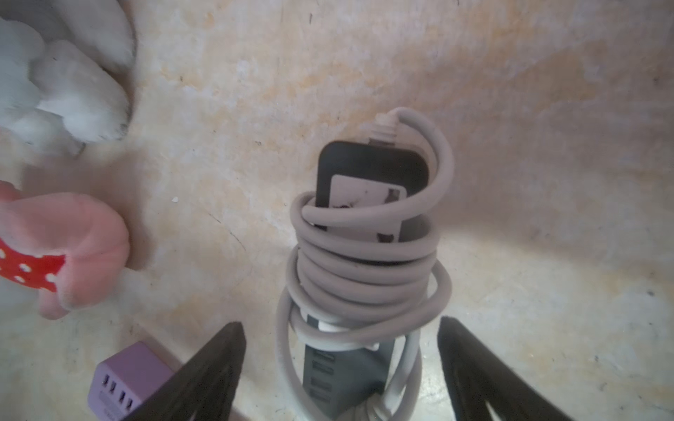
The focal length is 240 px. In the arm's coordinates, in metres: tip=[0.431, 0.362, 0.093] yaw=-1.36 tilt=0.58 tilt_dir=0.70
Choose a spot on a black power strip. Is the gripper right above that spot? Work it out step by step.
Black power strip: pixel (369, 164)
Going straight down, the gripper lands at: (344, 336)
Gap right in the picture ~ 0.010 m
Gap up in the picture ~ 0.067 m
Picture right, in the arm's axes = (cos(yaw), sin(yaw)) = (cos(-1.36), sin(-1.36)) = (0.209, -0.978)
Picture up, in the arm's axes = (-sin(yaw), cos(yaw)) = (0.978, 0.209)
Move = gap right * picture right + gap up * picture up = 0.010 * (0.209, -0.978) + 0.067 * (0.978, 0.209) = (0.068, 0.004) m
New position = tip + move = (0.431, 0.362) + (0.068, 0.004) = (0.499, 0.366) m
Length of the move = sqrt(0.068**2 + 0.004**2) = 0.068 m
Lined up (within 0.02 m)? 0.068 >= 0.02, so no
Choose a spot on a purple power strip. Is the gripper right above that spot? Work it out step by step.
Purple power strip: pixel (127, 374)
Going straight down, the gripper lands at: (344, 336)
Gap right in the picture ~ -0.220 m
Gap up in the picture ~ -0.086 m
Picture right, in the arm's axes = (cos(yaw), sin(yaw)) = (cos(-1.36), sin(-1.36)) = (0.209, -0.978)
Picture up, in the arm's axes = (-sin(yaw), cos(yaw)) = (0.978, 0.209)
Move = gap right * picture right + gap up * picture up = -0.220 * (0.209, -0.978) + (-0.086) * (0.978, 0.209) = (-0.130, 0.197) m
New position = tip + move = (0.431, 0.362) + (-0.130, 0.197) = (0.301, 0.559) m
Length of the move = sqrt((-0.130)**2 + 0.197**2) = 0.236 m
Lined up (within 0.02 m)? 0.236 >= 0.02, so no
